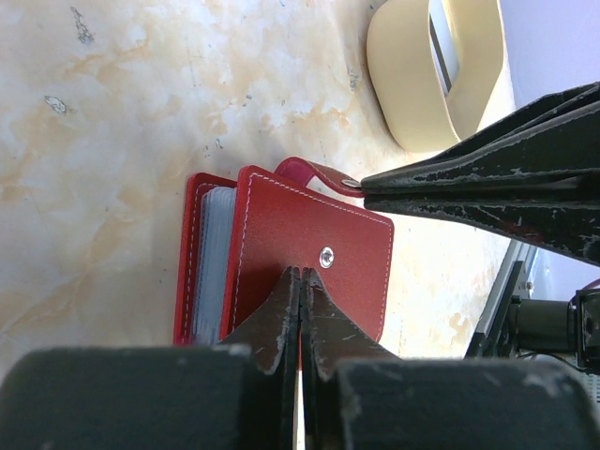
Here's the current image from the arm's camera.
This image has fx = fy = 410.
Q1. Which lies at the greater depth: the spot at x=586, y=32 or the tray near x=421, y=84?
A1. The spot at x=586, y=32

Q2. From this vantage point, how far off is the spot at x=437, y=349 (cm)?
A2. Around 32.4 centimeters

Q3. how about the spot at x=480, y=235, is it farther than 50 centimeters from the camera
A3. No

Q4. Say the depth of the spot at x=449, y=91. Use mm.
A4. Around 347 millimeters

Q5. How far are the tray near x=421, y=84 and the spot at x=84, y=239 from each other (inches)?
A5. Around 7.6 inches

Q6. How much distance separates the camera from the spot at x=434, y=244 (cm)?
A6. Around 32.7 centimeters

